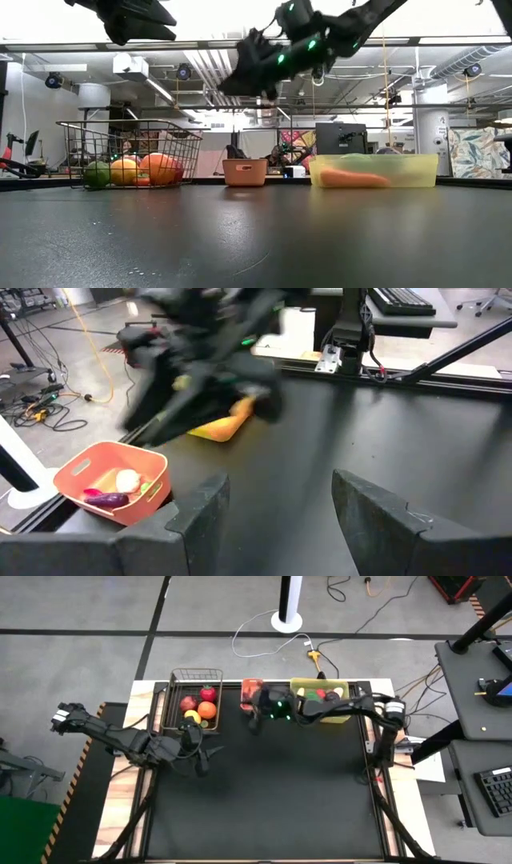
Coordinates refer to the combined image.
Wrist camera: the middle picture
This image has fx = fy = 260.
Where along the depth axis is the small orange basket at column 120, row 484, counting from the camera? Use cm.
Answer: Roughly 40.1 centimeters.
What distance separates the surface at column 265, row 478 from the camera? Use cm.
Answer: I'd say 42.5 centimeters.
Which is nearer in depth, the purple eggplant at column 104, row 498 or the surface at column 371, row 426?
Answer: Should be the purple eggplant at column 104, row 498.
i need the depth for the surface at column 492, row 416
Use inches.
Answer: Roughly 20.0 inches.
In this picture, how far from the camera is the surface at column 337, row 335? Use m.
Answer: Somewhere near 0.586 meters.
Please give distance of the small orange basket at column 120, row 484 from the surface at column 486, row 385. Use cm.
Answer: Best guess: 77.2 centimeters.
